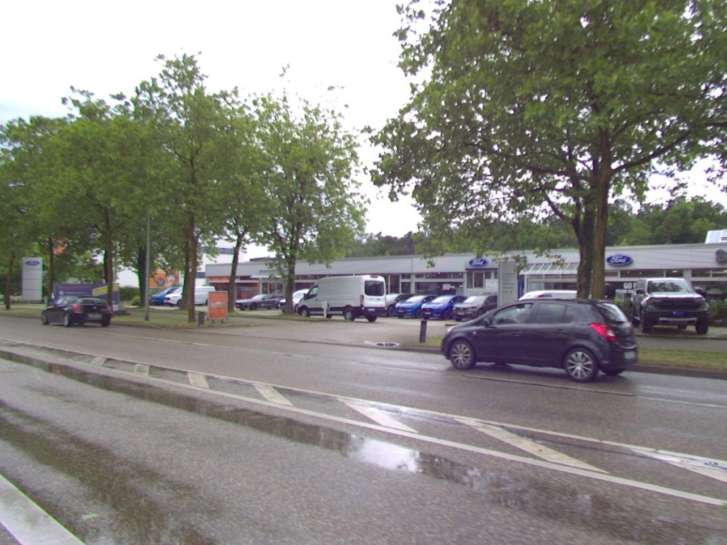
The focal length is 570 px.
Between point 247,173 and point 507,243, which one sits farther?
point 247,173

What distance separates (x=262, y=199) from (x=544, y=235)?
12150 mm

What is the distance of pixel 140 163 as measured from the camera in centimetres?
2492

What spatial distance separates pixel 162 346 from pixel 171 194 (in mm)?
10028

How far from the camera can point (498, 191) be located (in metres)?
21.1

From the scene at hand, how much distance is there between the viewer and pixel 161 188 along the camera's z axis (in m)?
23.6

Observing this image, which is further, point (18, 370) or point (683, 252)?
point (683, 252)

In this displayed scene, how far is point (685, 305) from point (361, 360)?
11.2 metres

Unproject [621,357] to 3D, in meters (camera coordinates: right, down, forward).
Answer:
(4.26, 1.37, 8.96)

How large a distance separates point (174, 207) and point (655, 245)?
2546cm

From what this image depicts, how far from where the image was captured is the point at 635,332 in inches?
347

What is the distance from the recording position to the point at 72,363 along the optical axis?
40.5ft

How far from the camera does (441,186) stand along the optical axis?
18.6m

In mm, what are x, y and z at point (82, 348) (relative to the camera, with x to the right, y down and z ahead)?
(-7489, 2001, 15955)

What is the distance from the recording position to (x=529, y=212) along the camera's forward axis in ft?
61.7

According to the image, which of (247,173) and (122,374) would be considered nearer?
(122,374)

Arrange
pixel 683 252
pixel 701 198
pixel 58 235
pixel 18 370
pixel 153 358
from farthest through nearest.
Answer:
1. pixel 58 235
2. pixel 683 252
3. pixel 701 198
4. pixel 153 358
5. pixel 18 370

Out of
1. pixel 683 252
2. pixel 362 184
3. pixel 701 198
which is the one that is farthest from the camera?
pixel 362 184

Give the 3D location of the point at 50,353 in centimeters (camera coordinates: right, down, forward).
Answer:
(-736, 187, 1415)

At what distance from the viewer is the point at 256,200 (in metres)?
25.1

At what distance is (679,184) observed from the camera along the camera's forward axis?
19800mm

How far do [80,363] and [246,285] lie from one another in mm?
56768

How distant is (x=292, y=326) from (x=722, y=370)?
18544 mm
